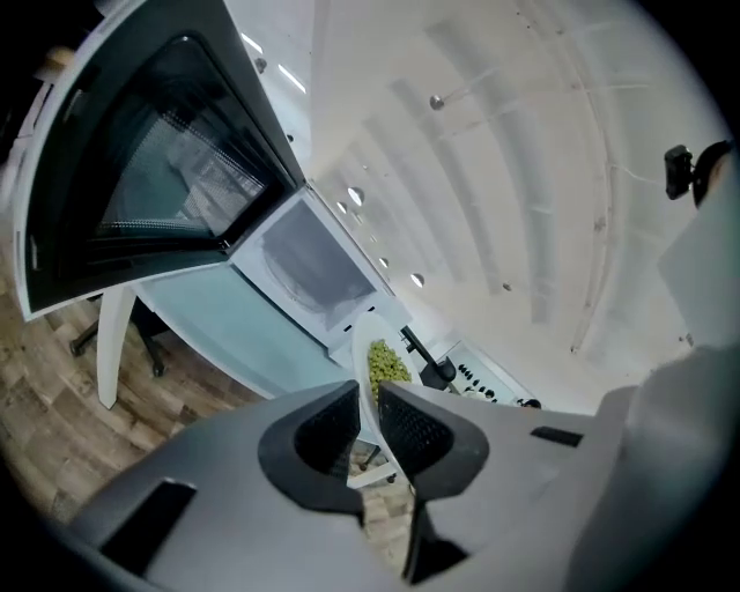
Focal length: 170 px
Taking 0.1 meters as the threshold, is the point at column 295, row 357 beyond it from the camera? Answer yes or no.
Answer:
yes
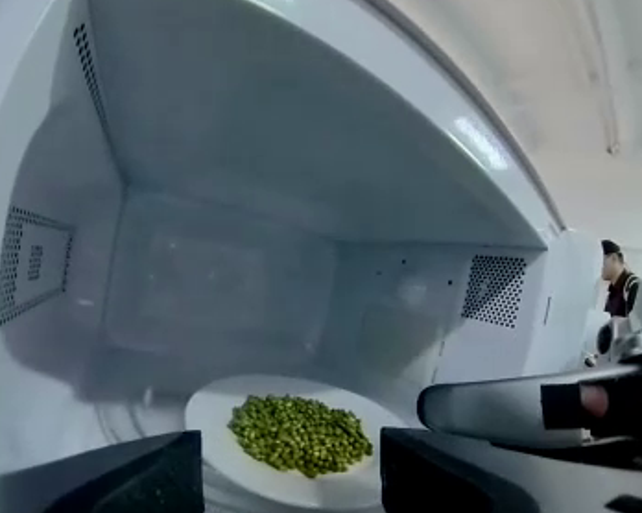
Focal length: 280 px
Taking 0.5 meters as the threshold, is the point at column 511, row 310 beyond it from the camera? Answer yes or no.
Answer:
no
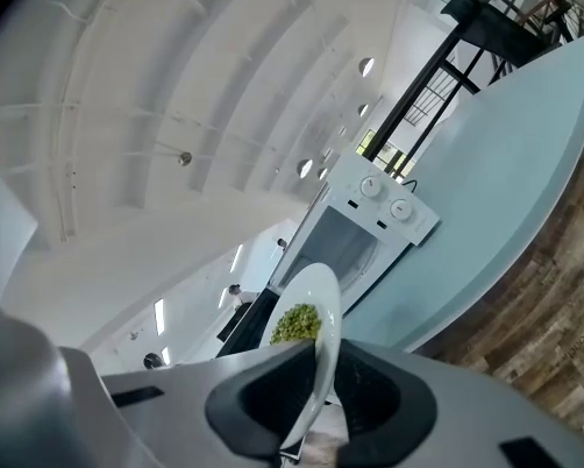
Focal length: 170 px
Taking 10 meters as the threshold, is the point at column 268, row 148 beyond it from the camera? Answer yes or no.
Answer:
no
